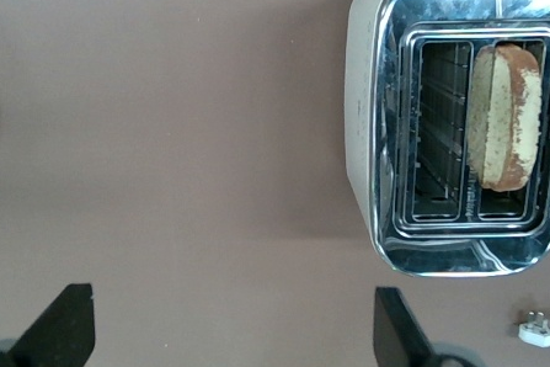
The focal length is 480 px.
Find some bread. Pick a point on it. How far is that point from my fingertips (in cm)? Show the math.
Where the fingertips would meet: pixel (238, 297), depth ≈ 16.4 cm
Bread: pixel (506, 97), depth ≈ 31.7 cm
Forward = object depth - fingertip depth = 31.7 - 16.4 = 15.3 cm
Right of the fingertips ≈ 16.9 cm
Down from the fingertips ≈ -7.7 cm
Distance = √(forward² + right² + down²) = √(15.3² + 16.9² + (-7.7)²) = 24.1 cm
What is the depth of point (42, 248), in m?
0.588
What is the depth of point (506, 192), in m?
0.384
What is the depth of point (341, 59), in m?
0.524
